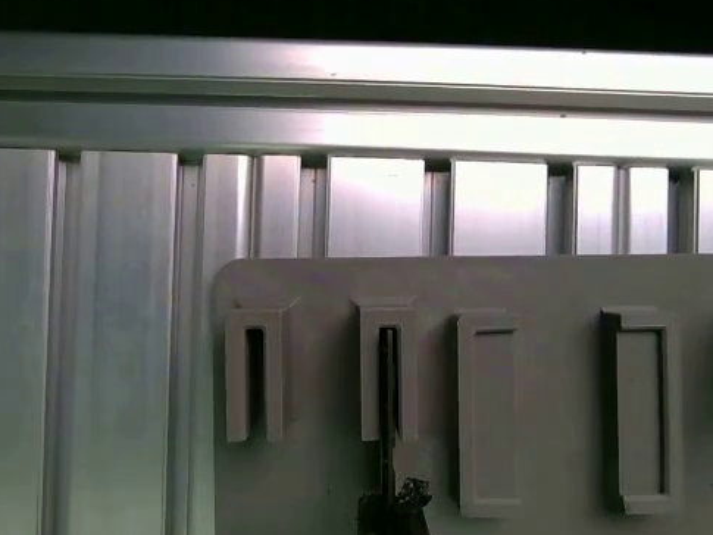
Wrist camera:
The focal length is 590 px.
(1) How far off is pixel column 410, row 512 from whoever took this picture, in mm?
Solution: 149 mm
(2) Let me check the distance from pixel column 152, row 262 to the ram located at column 385, row 400. (Unit: mm)
Solution: 85 mm
(3) Estimate the true distance between pixel column 130, row 230 and pixel column 410, row 512. (Unit: mm)
Solution: 118 mm
(4) distance from pixel column 596, row 263 to pixel column 330, row 127, in mm?
Solution: 94 mm
(5) Distance of the ram located at column 385, row 400 from the lens, in mm?
Solution: 161 mm
